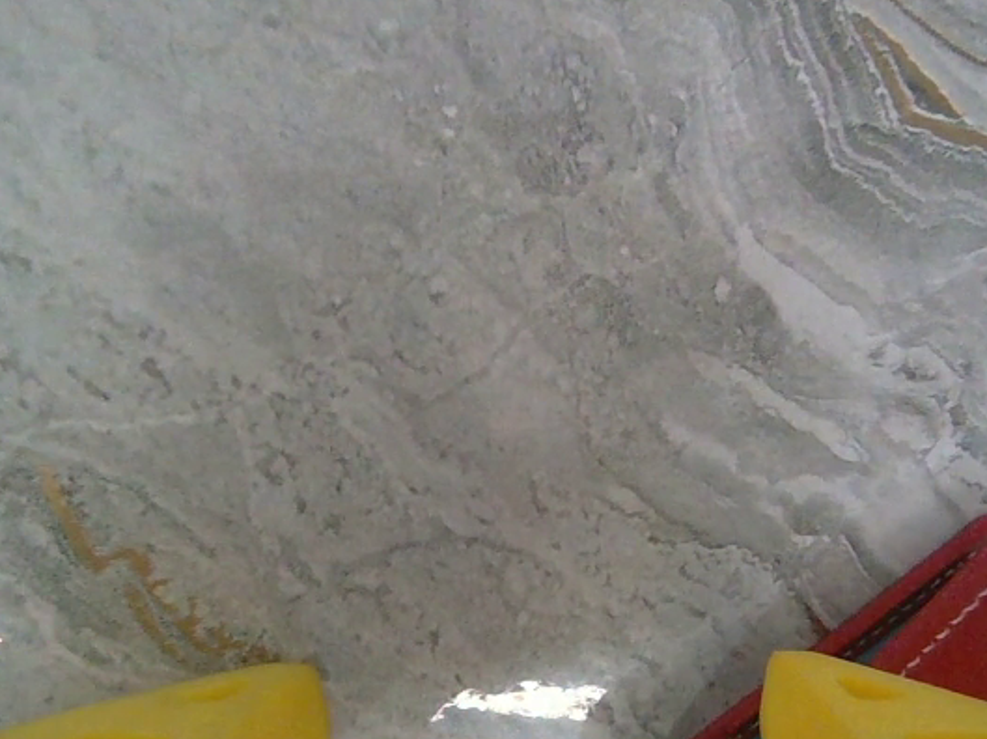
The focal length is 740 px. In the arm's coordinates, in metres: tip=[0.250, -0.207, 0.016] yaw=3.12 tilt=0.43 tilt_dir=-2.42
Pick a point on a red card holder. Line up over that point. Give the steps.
Red card holder: pixel (971, 622)
Spot straight below the gripper: (522, 670)
Error right in the picture ≈ 0.063 m
Error up in the picture ≈ 0.003 m
Picture right, in the arm's axes = (cos(yaw), sin(yaw)) = (cos(3.12), sin(3.12)) = (-1.000, 0.022)
Picture up, in the arm's axes = (-sin(yaw), cos(yaw)) = (-0.022, -1.000)
Move = error right · picture right + error up · picture up = 0.063 · (-1.000, 0.022) + 0.003 · (-0.022, -1.000) = (-0.063, -0.002) m
New position = tip + move = (0.250, -0.207) + (-0.063, -0.002) = (0.187, -0.209) m
Distance to move = √((-0.063)² + (-0.002)²) = 0.063 m
Lined up before moving (within 0.02 m)? 0.063 ≥ 0.02, so no
